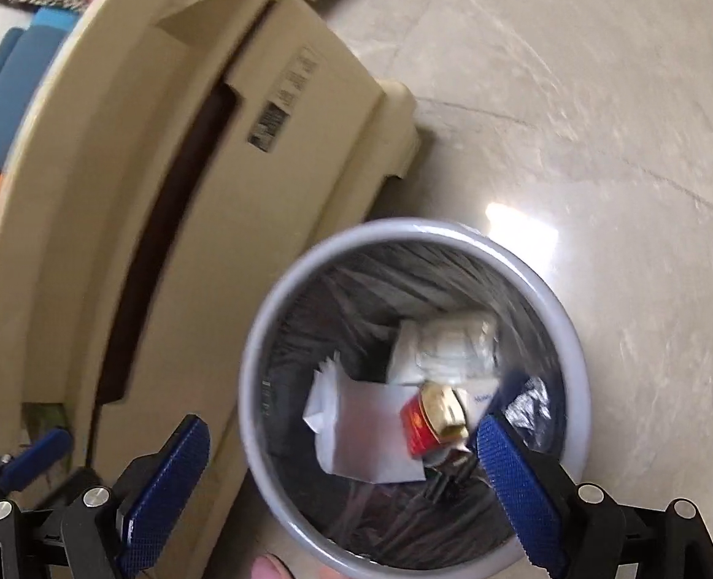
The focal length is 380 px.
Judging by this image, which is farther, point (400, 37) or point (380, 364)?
point (400, 37)

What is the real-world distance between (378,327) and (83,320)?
0.273m

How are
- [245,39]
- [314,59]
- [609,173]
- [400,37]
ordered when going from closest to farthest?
[245,39] < [314,59] < [609,173] < [400,37]

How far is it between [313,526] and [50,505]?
0.186 metres

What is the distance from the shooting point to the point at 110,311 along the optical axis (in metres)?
0.281

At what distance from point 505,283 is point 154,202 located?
10.86 inches

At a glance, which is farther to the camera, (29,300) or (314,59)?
(314,59)

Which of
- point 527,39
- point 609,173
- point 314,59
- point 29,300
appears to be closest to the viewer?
point 29,300

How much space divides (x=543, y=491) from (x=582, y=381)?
0.393 feet

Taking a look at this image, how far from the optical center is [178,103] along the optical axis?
10.13 inches

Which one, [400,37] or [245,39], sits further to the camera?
[400,37]

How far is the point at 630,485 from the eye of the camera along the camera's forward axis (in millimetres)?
304

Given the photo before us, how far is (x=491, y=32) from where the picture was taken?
0.498 m

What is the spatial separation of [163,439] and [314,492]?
0.736 feet

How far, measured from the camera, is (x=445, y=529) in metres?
0.237

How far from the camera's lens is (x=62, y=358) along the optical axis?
0.254 m

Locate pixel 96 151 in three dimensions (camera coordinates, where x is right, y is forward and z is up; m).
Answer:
(-0.185, 0.211, 0.105)

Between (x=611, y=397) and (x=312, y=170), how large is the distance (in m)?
0.424

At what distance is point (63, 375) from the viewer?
0.263 meters

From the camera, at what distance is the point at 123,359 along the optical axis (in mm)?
311

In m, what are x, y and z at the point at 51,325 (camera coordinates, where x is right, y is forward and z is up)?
(-0.247, 0.231, -0.024)

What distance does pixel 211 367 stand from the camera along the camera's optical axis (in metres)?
0.402

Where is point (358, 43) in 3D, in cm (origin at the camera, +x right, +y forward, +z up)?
(0.7, 63.8, 49.3)
